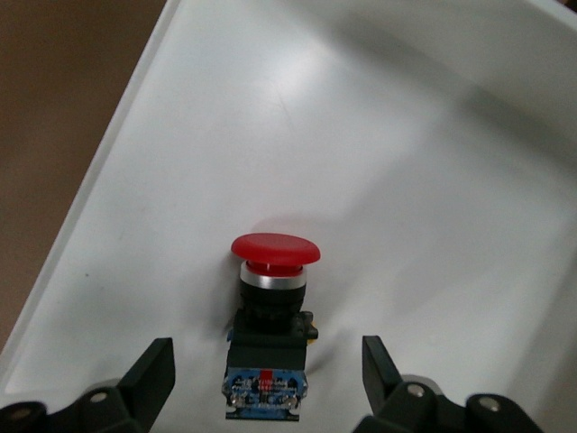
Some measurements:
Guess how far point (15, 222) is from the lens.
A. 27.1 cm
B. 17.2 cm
B. 17.2 cm
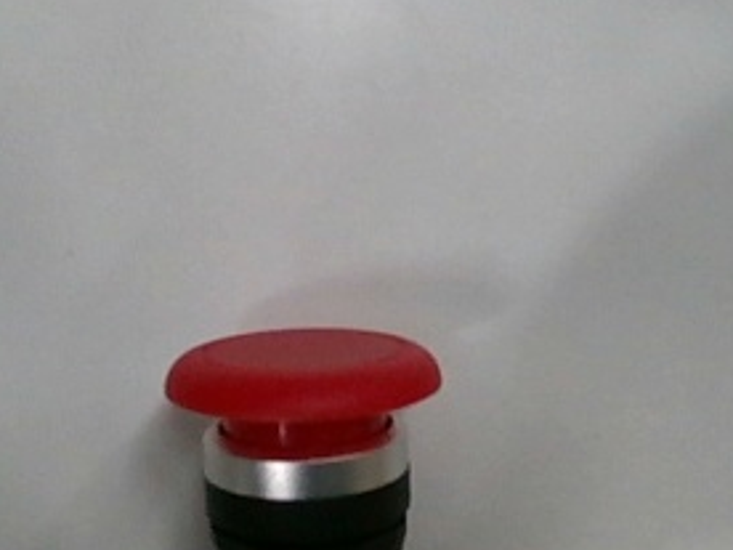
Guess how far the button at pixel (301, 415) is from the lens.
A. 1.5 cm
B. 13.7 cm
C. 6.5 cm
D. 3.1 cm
B. 13.7 cm
